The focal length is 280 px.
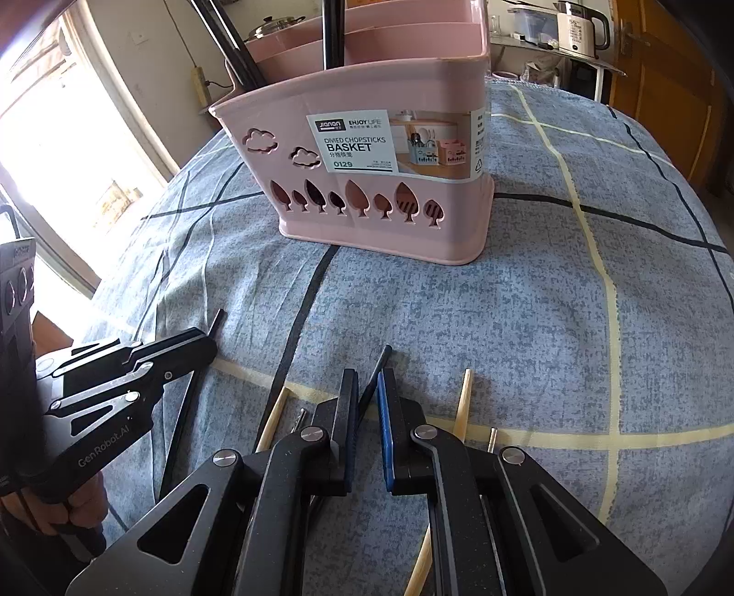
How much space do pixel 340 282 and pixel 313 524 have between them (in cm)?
12.8

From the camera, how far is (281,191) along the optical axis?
0.16m

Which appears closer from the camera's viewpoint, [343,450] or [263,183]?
[343,450]

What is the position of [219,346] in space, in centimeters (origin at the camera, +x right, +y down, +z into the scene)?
(-9.0, 2.4, 15.8)

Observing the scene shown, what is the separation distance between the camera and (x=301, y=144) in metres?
0.12

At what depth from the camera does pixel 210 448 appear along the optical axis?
0.12m

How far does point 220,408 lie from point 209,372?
2.5 cm

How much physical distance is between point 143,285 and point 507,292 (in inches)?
12.09

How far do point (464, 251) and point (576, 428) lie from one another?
10.8cm

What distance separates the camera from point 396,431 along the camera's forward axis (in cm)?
8.0

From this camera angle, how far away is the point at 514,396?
0.349 feet

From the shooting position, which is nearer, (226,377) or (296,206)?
(226,377)

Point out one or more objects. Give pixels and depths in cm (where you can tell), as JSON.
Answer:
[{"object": "pink chopstick basket", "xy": [257, 114], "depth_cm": 10.8}, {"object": "kettle", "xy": [580, 27]}, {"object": "wooden chopstick", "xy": [464, 399], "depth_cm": 11.0}]

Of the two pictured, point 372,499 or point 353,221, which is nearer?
point 372,499

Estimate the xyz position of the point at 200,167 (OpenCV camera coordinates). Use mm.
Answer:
(-255, -217, 342)

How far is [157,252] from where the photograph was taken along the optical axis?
24.2cm

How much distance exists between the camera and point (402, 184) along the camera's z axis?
0.403ft

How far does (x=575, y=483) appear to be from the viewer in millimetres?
77
